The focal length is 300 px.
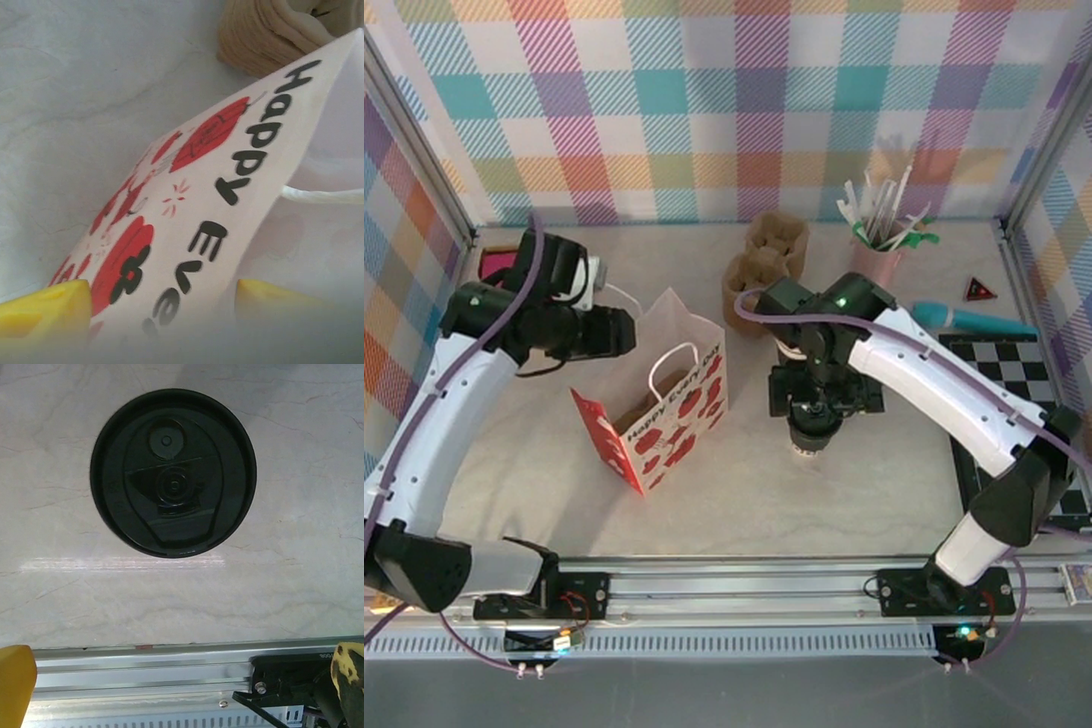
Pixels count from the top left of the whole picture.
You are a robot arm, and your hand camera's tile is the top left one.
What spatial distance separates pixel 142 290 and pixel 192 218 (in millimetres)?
31

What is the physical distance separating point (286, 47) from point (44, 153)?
0.267m

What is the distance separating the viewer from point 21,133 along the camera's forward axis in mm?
303

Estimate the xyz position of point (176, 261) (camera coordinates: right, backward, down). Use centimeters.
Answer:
(-0.2, -9.8, 2.6)

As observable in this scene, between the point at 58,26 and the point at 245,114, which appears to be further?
the point at 58,26

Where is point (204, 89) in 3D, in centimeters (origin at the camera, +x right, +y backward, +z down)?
(2.8, -38.1, -11.7)

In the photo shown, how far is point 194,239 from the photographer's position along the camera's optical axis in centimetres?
9.9

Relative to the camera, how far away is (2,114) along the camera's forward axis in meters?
0.297

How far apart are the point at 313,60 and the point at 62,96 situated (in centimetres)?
27.6

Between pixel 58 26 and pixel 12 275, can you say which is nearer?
pixel 12 275

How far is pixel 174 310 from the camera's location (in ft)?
0.275

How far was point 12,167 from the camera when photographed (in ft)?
0.980

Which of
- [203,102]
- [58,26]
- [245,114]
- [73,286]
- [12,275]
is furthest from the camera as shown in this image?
[203,102]

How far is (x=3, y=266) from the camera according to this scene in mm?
292

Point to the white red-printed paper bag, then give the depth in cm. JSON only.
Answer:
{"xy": [225, 167], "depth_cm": 11.6}

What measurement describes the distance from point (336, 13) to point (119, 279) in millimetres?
322

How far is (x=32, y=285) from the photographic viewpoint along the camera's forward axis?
0.301 m

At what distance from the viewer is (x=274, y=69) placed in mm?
336
